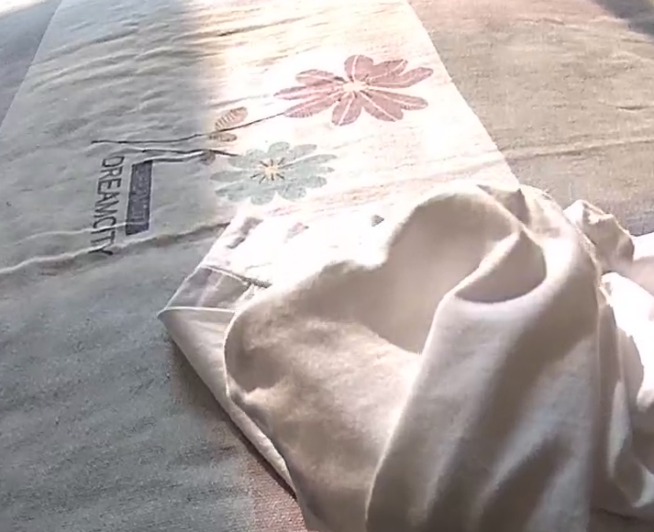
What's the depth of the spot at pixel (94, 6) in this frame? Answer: 67.6 centimetres
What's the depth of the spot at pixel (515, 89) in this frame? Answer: 46.4 centimetres
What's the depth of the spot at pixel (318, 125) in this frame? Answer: 44.2 centimetres
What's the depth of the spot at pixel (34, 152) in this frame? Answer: 46.0 centimetres
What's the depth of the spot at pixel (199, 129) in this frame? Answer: 45.5 centimetres
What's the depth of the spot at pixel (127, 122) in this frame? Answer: 47.3 centimetres
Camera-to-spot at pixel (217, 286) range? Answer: 33.2 centimetres
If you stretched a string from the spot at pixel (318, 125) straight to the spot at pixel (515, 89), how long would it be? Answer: 14.3 centimetres
